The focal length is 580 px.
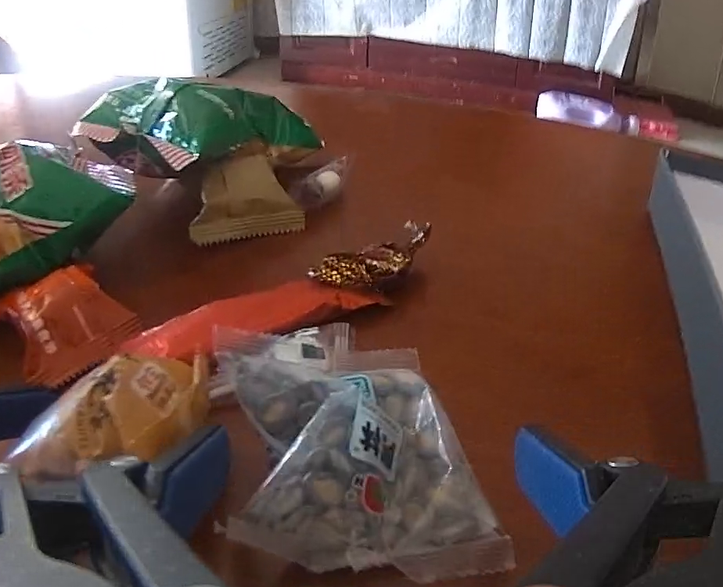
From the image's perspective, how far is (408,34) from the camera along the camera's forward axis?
178.7 cm

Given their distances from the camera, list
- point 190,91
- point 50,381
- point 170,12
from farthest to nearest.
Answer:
1. point 170,12
2. point 190,91
3. point 50,381

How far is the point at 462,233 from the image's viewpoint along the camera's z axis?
1.033 feet

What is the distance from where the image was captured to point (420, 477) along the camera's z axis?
172 millimetres

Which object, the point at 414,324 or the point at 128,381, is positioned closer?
the point at 128,381

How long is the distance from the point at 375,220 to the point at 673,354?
0.18 m

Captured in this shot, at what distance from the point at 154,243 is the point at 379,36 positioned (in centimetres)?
175.3

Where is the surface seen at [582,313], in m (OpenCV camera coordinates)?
(0.104, 0.009, 0.262)

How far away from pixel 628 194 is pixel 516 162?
0.08 m

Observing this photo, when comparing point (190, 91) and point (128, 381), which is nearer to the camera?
point (128, 381)

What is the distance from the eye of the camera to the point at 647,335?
0.811 feet

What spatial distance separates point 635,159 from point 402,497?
0.36 m

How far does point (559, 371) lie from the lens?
230 mm

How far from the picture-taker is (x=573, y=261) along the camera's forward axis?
0.29 metres

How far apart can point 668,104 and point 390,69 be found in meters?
1.09

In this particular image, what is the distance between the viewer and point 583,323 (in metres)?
0.26

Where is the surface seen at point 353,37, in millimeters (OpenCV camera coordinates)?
(-31, -879, 1860)

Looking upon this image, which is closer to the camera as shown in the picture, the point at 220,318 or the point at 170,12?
the point at 220,318

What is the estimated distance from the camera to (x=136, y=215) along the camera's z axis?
13.09 inches

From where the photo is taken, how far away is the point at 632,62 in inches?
75.47

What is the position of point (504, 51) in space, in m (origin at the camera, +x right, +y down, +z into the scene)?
(0.455, -0.776, 1.715)

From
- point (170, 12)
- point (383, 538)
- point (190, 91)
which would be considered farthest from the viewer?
point (170, 12)

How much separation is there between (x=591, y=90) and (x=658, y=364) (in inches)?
68.41
